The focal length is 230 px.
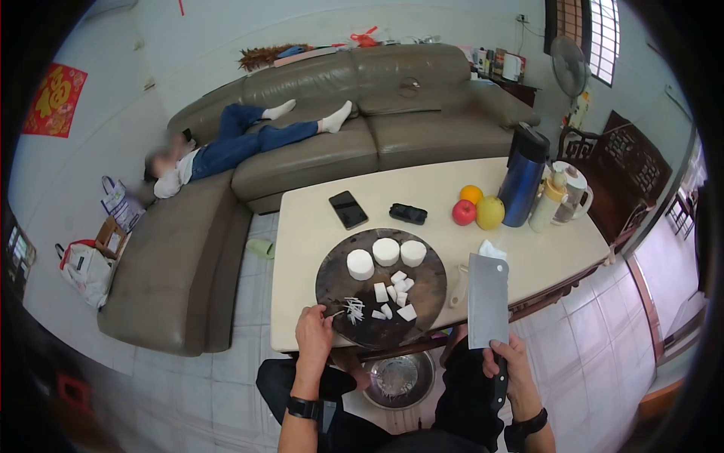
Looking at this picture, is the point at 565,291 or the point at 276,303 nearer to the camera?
the point at 276,303

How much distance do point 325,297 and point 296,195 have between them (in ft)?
1.45

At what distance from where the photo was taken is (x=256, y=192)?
1111 mm

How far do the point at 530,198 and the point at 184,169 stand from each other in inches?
72.02

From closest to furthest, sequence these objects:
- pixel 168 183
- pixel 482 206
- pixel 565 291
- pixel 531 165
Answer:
pixel 531 165, pixel 482 206, pixel 565 291, pixel 168 183

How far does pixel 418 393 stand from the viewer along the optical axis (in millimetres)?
742

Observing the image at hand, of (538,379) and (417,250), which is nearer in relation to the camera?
(417,250)

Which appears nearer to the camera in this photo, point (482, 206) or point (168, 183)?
point (482, 206)

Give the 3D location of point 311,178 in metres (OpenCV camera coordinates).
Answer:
(-0.242, -0.294, 1.096)

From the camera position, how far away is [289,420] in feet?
0.97

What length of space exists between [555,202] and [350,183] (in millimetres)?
676

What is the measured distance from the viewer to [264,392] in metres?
0.36

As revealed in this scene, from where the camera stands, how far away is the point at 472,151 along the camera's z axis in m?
1.08

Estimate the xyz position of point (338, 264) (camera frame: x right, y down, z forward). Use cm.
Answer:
(-5.5, 6.3, 57.7)

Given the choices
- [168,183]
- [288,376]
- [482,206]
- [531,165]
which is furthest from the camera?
[168,183]

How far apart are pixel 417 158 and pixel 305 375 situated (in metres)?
1.08

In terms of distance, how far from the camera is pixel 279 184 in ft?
3.60

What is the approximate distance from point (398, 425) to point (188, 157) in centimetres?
195.3

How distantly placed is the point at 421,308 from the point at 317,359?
24.3cm

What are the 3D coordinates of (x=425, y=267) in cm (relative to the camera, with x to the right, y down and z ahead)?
(16.0, 7.1, 55.2)

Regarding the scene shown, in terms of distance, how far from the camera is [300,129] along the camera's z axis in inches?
46.76

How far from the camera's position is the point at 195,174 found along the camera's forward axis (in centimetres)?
117.7

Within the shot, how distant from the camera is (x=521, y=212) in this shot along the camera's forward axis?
578 mm
